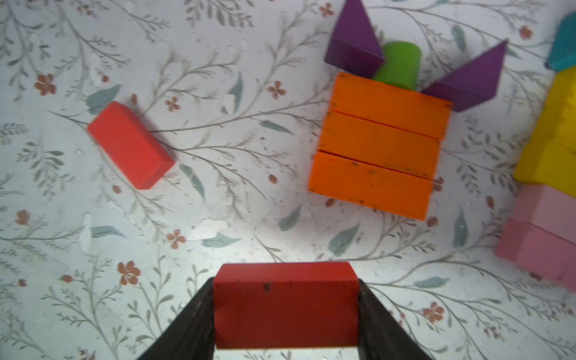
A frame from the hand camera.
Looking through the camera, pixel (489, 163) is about 16.4 centimetres away.
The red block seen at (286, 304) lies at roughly 8.3 centimetres from the camera.
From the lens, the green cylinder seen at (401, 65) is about 15.1 centimetres away.
